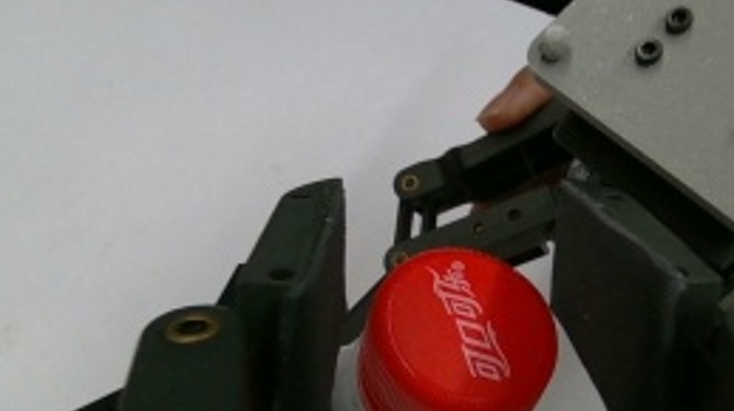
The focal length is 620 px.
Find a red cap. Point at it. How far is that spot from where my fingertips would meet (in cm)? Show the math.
Where the fingertips would meet: pixel (466, 235), depth ≈ 11.2 cm
Red cap: pixel (457, 344), depth ≈ 9.6 cm
Ahead = object depth - fingertip depth = 9.6 - 11.2 = -1.6 cm
Right of the fingertips ≈ -0.3 cm
Down from the fingertips ≈ 1.7 cm
Distance = sqrt(ahead^2 + right^2 + down^2) = sqrt((-1.6)^2 + (-0.3)^2 + 1.7^2) = 2.4 cm
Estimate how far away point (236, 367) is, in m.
0.067
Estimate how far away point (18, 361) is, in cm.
26.5
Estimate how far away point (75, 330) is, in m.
0.277
